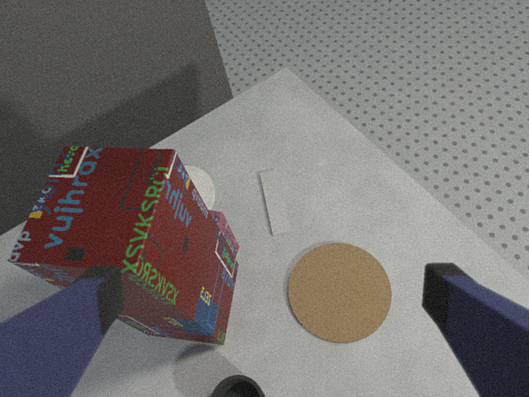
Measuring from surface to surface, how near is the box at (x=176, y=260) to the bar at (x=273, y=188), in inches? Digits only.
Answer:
1.9
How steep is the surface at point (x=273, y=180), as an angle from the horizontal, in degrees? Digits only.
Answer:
0
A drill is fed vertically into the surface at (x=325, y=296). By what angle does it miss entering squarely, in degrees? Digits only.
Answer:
0
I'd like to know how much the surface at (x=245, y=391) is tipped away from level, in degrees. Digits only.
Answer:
0
